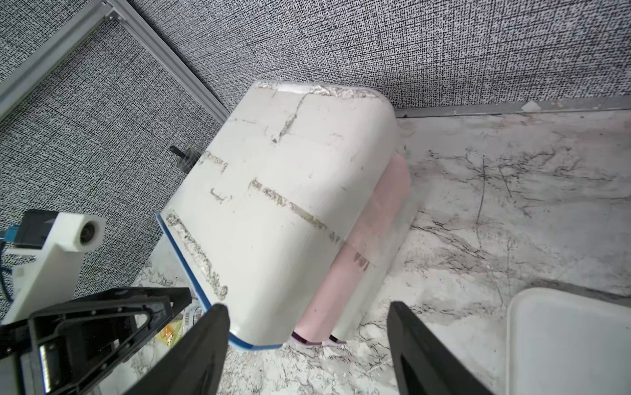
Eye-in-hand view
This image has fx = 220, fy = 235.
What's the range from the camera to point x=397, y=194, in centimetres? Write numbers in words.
Twenty-six centimetres.

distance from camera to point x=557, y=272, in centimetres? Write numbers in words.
Twenty-four centimetres.

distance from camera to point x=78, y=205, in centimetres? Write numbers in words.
Fifty-six centimetres.

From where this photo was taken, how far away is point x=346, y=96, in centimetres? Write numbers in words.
Eighteen centimetres.

